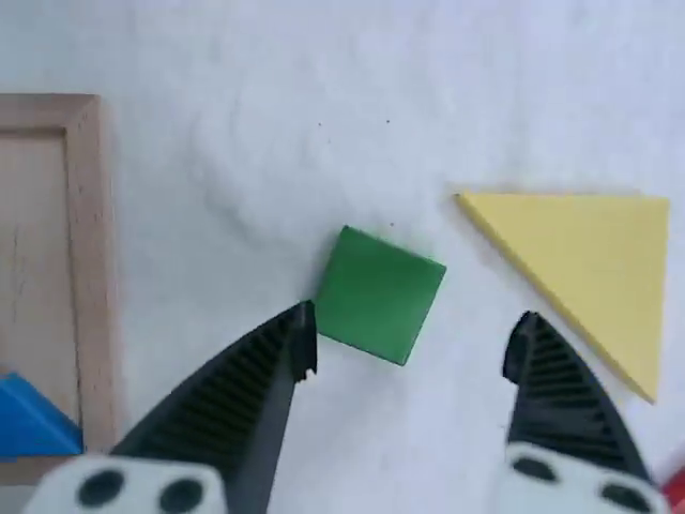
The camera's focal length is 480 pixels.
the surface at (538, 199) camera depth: 6 in
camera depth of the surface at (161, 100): 6 in
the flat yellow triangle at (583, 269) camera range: 6 in
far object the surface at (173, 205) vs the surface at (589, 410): the surface at (173, 205)
